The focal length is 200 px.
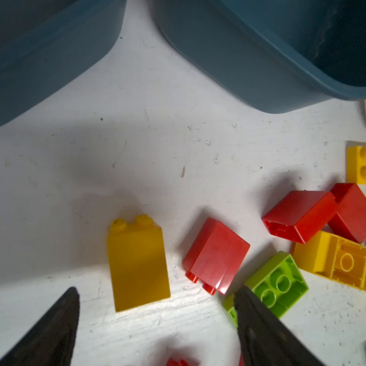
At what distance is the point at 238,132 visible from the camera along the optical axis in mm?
173

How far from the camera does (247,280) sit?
17.5 centimetres

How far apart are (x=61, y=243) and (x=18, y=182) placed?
1.80 inches

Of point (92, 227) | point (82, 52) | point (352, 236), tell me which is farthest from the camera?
point (352, 236)

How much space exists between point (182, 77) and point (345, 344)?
25.8 cm

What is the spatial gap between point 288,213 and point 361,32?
134mm

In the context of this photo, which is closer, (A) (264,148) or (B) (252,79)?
(B) (252,79)

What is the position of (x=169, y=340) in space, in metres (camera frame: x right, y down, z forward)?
(-0.011, 0.107, 0.152)

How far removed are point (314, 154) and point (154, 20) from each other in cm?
17.1

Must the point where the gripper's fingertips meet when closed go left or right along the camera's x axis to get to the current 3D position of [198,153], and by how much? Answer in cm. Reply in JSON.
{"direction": "right", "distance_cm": 2.4}

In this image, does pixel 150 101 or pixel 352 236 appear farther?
pixel 352 236

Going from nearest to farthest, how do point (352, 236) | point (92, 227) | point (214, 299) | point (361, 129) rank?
1. point (92, 227)
2. point (214, 299)
3. point (352, 236)
4. point (361, 129)

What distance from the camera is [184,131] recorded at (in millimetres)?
157

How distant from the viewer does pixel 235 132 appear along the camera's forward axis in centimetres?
17.2

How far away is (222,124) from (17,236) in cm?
16.3

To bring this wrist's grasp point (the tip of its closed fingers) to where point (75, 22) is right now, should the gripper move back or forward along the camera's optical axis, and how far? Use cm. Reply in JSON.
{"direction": "back", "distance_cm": 2.1}

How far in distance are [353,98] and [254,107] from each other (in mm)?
62

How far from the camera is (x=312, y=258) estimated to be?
0.18m

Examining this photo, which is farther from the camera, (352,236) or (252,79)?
(352,236)

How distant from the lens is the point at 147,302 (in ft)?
0.39

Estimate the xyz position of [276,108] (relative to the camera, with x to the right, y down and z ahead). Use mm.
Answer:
(67, -51, 161)

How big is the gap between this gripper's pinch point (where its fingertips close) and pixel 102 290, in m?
0.06

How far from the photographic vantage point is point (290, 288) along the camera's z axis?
0.587 ft

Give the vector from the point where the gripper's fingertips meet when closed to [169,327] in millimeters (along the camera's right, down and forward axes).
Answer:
(2, 49, 58)

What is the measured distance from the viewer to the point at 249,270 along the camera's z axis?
0.577 feet

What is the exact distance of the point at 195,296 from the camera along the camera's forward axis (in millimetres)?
159

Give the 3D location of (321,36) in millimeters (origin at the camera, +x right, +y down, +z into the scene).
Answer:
(119, -120, 195)
